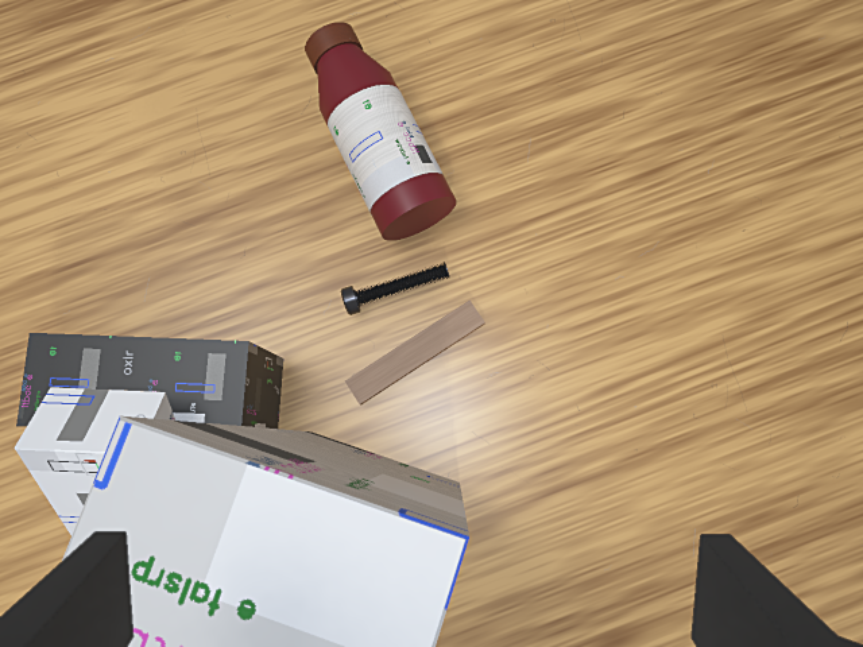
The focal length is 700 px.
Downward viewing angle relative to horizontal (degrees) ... 80
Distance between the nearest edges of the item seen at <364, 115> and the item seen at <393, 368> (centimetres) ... 4.9
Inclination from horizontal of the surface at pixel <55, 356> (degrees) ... 0
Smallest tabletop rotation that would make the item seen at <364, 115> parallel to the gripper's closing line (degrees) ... 64
